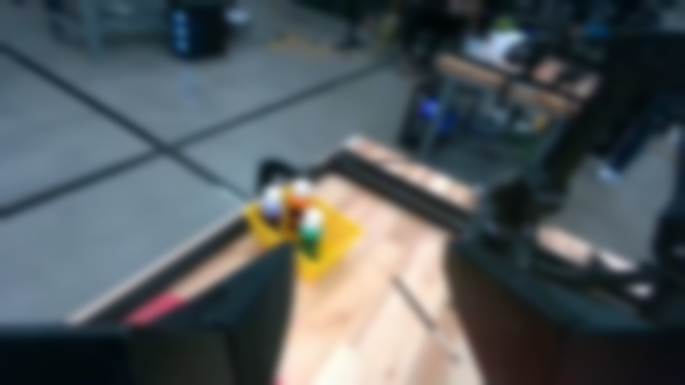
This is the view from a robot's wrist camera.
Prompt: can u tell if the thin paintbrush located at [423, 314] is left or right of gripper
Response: right

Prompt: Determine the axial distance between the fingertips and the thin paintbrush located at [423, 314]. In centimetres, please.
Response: ~32.2 centimeters

